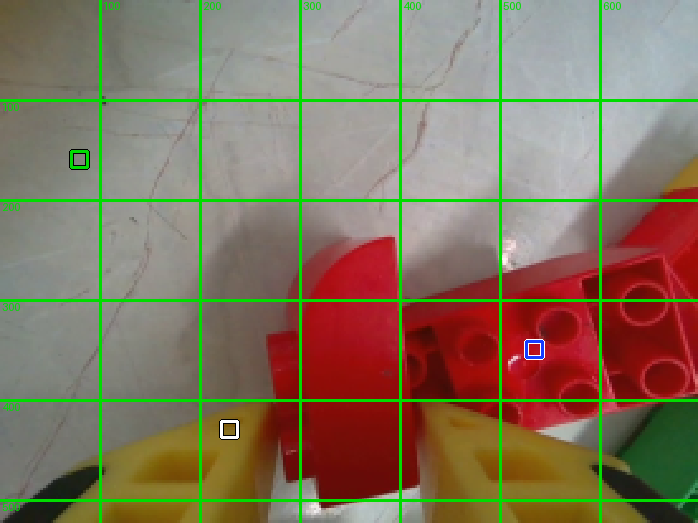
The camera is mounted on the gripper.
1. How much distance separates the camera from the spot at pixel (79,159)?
~0.093 m
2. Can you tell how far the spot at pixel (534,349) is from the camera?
~0.093 m
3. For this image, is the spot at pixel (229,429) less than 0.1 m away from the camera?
yes
